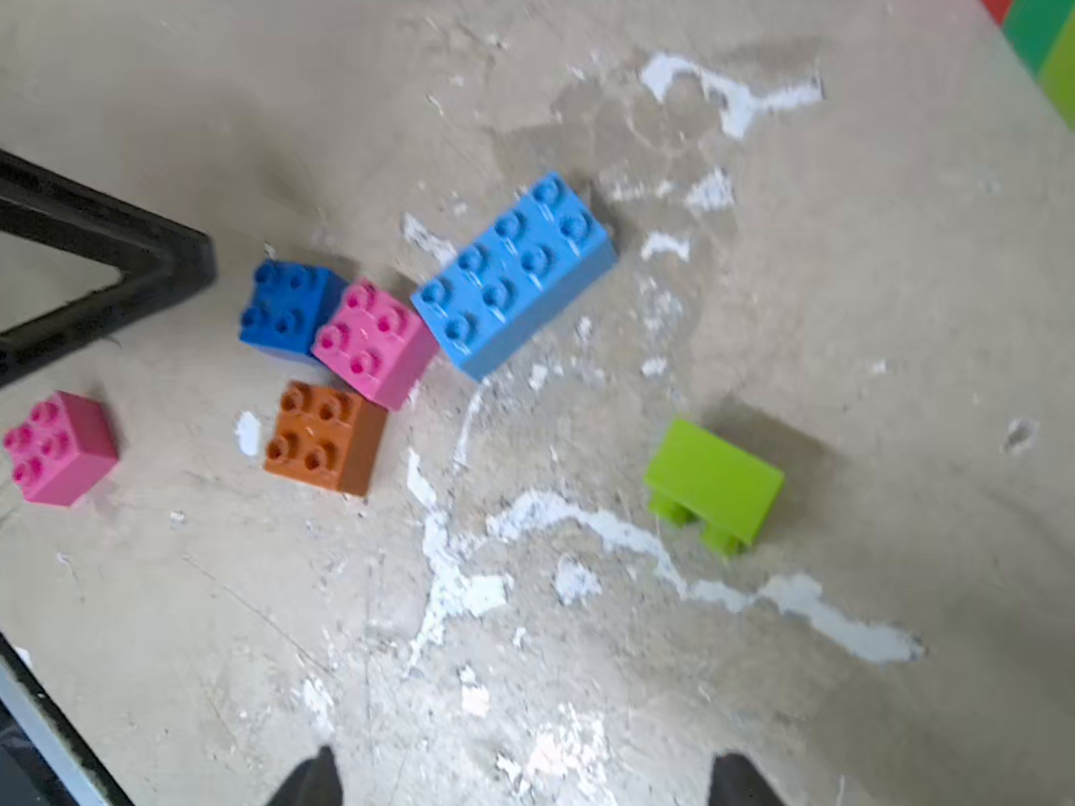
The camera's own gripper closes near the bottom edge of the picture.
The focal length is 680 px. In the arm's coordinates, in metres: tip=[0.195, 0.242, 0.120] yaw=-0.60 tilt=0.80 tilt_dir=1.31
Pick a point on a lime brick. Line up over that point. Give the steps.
Lime brick: at (708, 481)
Spot straight below the gripper: (645, 705)
Error right in the image ≈ 0.024 m
Error up in the image ≈ 0.055 m
Image right, in the arm's axes = (cos(yaw), sin(yaw)) = (cos(-0.60), sin(-0.60)) = (0.825, -0.565)
Image up, in the arm's axes = (-sin(yaw), cos(yaw)) = (0.565, 0.825)
Move = error right * image right + error up * image up = 0.024 * (0.825, -0.565) + 0.055 * (0.565, 0.825) = (0.051, 0.032) m
Goal = tip + move = (0.195, 0.242) + (0.051, 0.032) = (0.246, 0.274) m
Distance to move = sqrt(0.051^2 + 0.032^2) = 0.060 m
Already lined up (within 0.02 m)? 0.060 >= 0.02, so no
